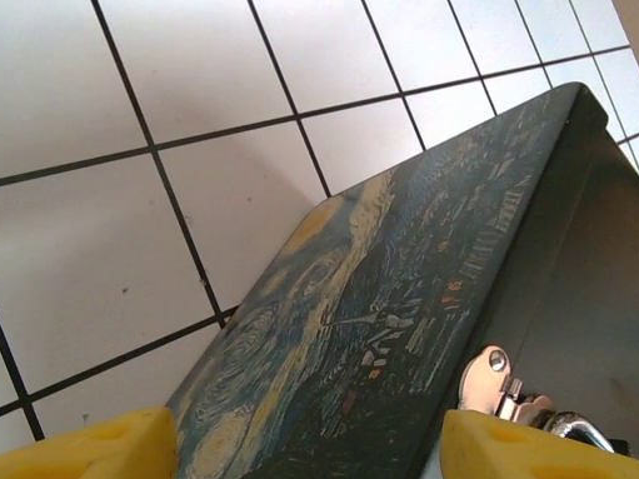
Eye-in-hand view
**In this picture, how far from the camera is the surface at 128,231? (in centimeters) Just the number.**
25.4

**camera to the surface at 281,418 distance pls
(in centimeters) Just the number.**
16.1

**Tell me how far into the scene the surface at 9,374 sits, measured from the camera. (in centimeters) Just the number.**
21.3

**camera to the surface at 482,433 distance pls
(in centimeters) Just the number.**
7.9

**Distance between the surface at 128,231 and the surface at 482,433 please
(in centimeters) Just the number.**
21.8

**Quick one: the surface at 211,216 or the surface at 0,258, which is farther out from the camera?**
surface at 211,216

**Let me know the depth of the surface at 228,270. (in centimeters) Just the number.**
27.7

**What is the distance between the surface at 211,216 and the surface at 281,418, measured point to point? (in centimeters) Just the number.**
14.7

